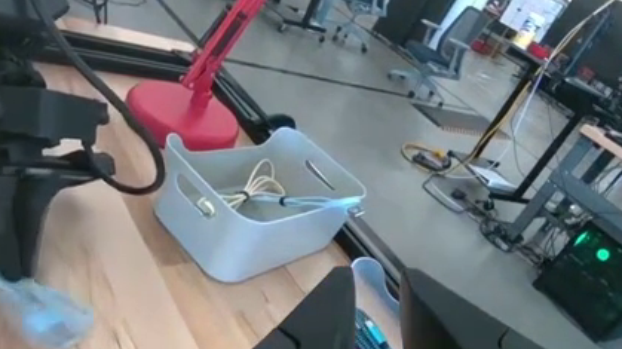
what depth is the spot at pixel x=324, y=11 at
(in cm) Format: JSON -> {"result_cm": 551.1}
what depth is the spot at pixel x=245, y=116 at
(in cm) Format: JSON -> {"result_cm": 72.6}
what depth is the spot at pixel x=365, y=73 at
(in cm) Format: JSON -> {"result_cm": 530.1}
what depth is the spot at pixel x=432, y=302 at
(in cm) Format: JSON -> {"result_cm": 8.5}
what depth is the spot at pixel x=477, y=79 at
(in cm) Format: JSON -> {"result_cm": 574.7}
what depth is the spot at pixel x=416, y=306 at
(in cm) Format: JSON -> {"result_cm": 8.8}
